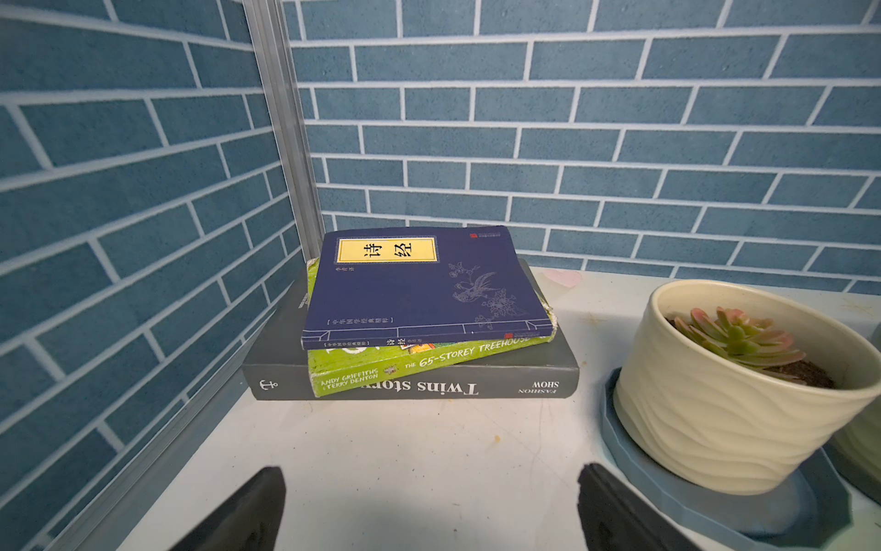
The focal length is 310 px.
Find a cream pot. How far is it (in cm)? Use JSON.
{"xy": [715, 411], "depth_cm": 17.0}
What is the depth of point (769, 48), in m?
0.317
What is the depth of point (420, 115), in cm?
41.8
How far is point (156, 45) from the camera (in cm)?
27.2
